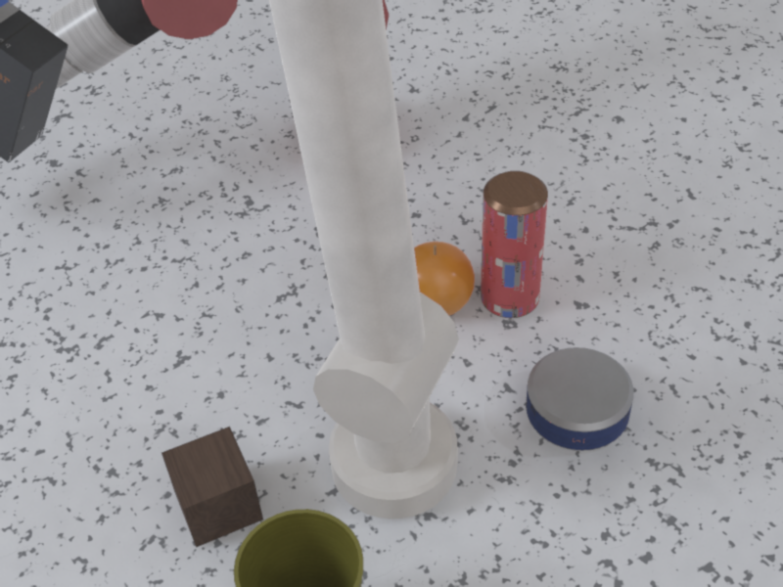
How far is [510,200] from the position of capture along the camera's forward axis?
90.0cm

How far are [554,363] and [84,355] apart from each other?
0.411 metres

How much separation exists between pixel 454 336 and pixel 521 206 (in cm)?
15.0

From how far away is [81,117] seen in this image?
3.982 ft

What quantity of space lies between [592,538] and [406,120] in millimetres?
525

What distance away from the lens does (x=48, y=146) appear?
118.3 cm

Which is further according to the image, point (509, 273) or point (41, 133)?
point (509, 273)

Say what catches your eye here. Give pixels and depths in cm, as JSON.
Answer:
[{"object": "cube", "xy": [213, 486], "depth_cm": 82.0}]

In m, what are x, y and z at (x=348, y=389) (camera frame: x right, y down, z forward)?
(-0.029, 0.066, 0.761)

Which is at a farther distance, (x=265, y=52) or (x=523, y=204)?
(x=265, y=52)

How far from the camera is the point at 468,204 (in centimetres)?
109.4

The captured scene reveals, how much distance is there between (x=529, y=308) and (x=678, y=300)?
5.38 inches

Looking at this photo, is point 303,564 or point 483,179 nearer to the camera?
point 303,564

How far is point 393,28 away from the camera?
4.275ft

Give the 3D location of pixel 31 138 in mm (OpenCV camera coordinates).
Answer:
(-249, -107, 769)

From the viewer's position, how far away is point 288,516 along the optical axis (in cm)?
74.2

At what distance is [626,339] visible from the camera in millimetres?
969

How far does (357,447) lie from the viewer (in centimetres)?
84.7
